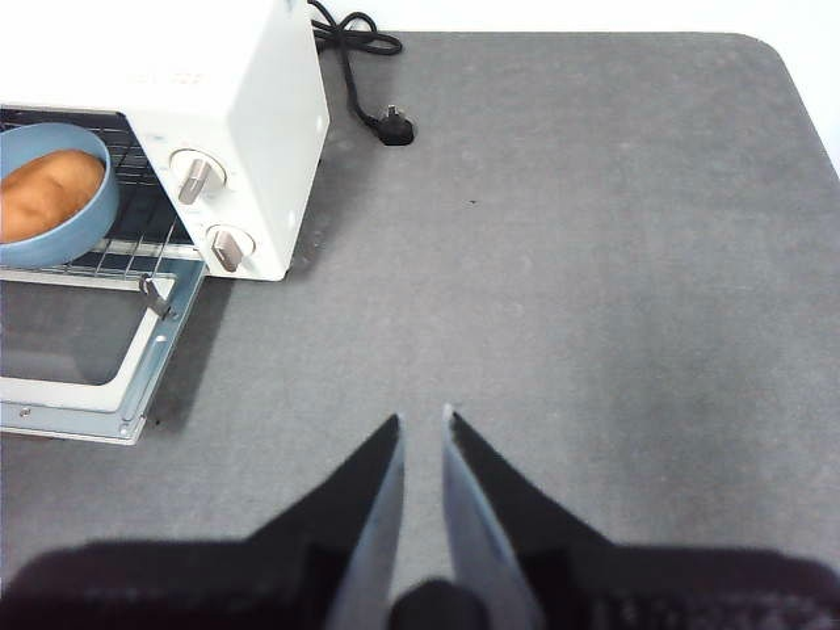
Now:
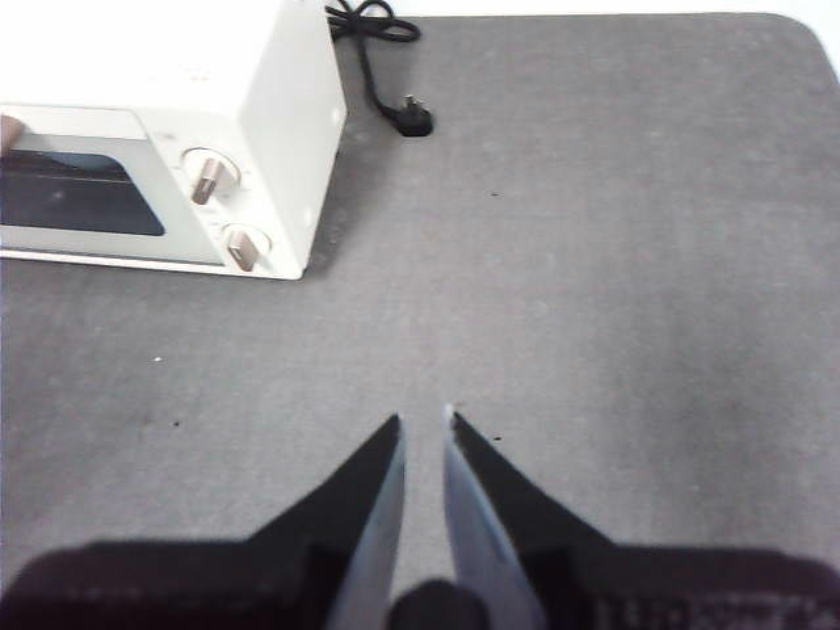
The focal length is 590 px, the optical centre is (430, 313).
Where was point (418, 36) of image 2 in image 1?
[399, 49]
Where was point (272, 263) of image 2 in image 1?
[255, 264]
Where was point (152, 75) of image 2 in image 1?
[141, 77]
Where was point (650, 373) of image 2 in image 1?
[621, 371]
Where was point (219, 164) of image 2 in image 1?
[207, 165]
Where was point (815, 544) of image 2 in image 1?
[778, 533]
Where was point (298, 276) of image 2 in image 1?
[280, 277]
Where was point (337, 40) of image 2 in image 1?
[322, 52]
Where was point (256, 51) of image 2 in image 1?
[242, 57]
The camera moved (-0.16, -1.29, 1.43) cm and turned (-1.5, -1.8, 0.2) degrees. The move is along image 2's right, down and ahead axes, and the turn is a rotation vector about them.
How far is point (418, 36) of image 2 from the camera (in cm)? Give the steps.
Same point in image 1: (399, 49)
Lens distortion: small
Corrected for the turn = (399, 49) rotated by (1.5, 1.8, -0.2) degrees = (416, 31)
Disparity in y = 31 - 36 = -5 px, too small to triangulate
Depth ≈ 70.1 cm
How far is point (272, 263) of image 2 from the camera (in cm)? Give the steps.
Same point in image 1: (255, 264)
Lens distortion: small
Corrected for the turn = (255, 264) rotated by (1.5, 1.8, -0.2) degrees = (274, 249)
Disparity in y = 249 - 263 = -14 px
Pixels from centre = 249 - 313 = -64 px
Depth = (focal length * move down - pixels from centre * move ahead) / disparity = (590 * (-1.29) - (-64) * 1.43) / (-14) = (-761.1 - (-91.52)) / (-14) = -669.58 / (-14) = 47.8 cm
